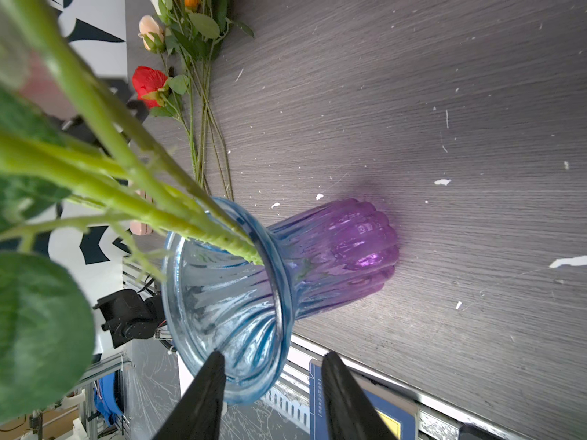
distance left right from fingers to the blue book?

Right by 12.7 centimetres.

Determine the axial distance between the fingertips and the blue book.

Approximately 9.5 centimetres.

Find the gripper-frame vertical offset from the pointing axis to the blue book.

Down by 20.6 centimetres.

